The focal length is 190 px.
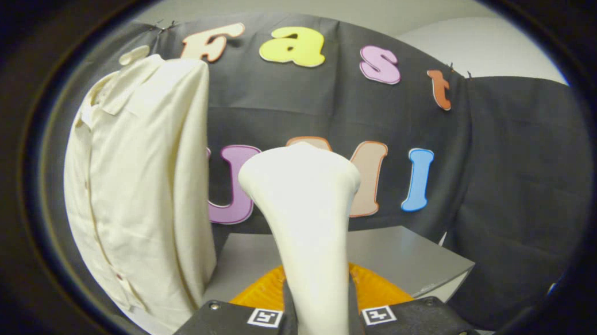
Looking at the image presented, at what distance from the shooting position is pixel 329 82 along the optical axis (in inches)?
23.20

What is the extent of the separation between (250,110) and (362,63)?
0.480 m

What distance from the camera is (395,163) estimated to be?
650mm

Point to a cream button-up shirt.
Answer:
(135,189)

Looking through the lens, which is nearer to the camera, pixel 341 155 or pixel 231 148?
pixel 231 148

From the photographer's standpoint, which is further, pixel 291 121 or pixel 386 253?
pixel 291 121

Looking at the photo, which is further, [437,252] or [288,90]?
[288,90]

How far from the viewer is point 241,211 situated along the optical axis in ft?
1.861

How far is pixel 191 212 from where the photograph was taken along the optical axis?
21.5cm

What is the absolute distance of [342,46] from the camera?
1.935 feet

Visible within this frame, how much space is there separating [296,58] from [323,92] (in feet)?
0.614

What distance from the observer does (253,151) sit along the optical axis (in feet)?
1.787

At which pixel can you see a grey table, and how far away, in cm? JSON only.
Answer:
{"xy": [405, 257], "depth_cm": 32.5}

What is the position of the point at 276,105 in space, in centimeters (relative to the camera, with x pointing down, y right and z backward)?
(-22.2, -7.4, -56.0)

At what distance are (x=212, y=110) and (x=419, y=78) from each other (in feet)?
2.849

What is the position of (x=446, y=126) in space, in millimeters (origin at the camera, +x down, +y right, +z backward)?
(-254, 697, -685)

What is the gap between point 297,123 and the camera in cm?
57.4

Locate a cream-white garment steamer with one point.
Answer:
[308,217]

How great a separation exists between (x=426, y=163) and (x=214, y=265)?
84.4cm

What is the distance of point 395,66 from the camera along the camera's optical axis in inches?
24.65
